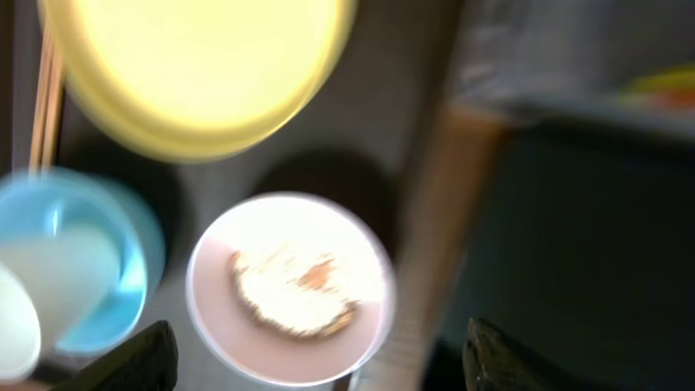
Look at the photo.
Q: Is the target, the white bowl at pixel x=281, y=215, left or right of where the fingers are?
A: left
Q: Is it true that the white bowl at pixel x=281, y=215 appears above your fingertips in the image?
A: yes
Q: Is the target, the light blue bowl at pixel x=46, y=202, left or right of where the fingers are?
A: left
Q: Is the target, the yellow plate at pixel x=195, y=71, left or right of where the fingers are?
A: left
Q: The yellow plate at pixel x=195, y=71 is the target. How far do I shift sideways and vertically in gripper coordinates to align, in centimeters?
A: 7.5 left; 5.1 up
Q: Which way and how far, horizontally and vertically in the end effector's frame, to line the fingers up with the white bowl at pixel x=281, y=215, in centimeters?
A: 2.1 left; 3.4 down
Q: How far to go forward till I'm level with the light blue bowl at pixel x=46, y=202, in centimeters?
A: 15.9
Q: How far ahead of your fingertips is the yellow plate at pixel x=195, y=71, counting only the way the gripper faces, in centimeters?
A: 18.5
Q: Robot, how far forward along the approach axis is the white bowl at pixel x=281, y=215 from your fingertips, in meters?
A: 0.153
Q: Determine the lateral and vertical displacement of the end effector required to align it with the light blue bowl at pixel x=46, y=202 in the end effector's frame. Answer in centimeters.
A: 17.7 left; 2.8 down
